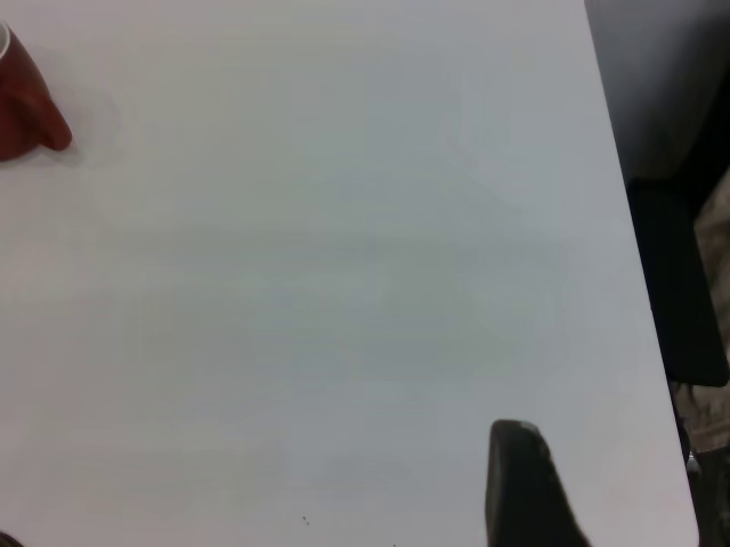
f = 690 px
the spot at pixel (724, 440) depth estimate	0.715 m
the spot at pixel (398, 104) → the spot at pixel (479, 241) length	0.142 m
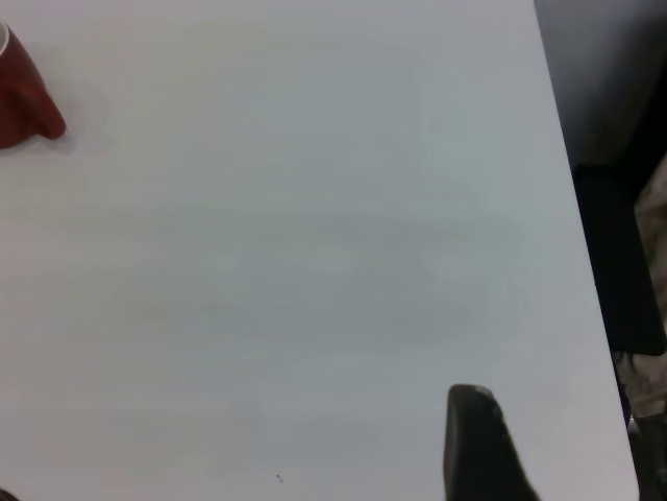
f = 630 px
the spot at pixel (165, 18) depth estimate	0.614 m
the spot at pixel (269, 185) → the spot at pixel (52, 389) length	0.223 m
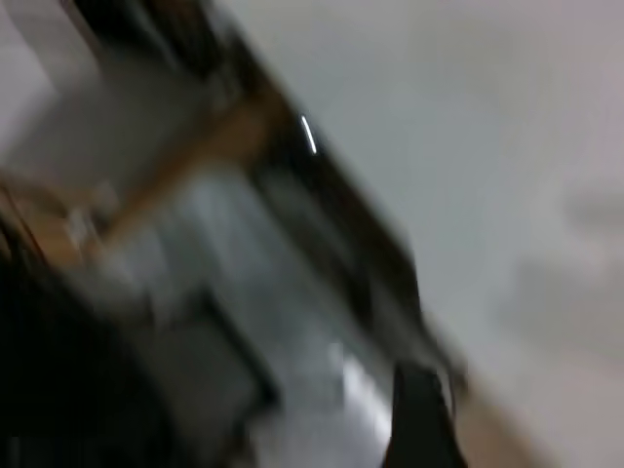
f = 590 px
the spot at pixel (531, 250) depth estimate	0.355 m
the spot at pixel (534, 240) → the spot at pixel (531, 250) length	0.006 m
